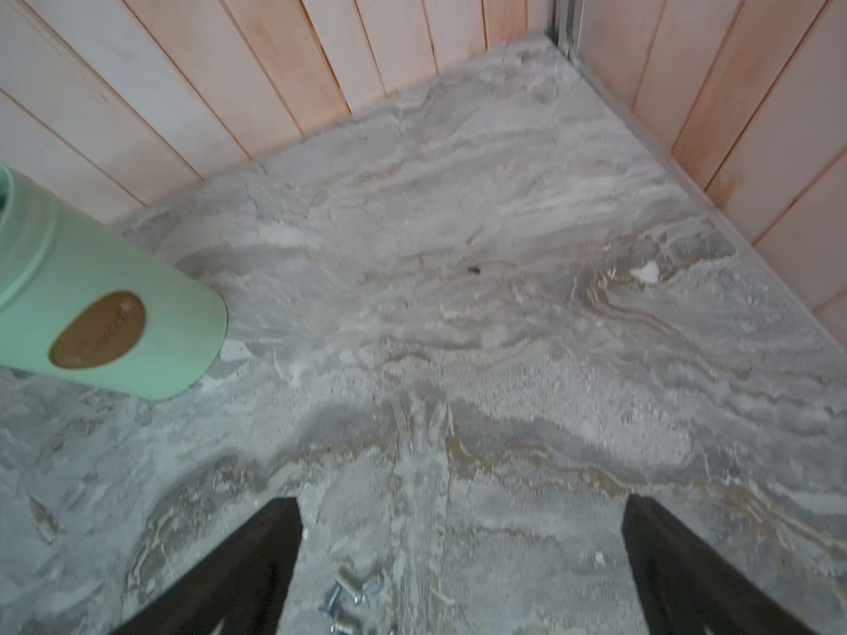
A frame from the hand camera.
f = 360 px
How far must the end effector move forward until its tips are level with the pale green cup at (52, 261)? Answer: 12.8 cm
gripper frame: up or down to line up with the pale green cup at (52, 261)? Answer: up
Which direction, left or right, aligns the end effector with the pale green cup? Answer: left
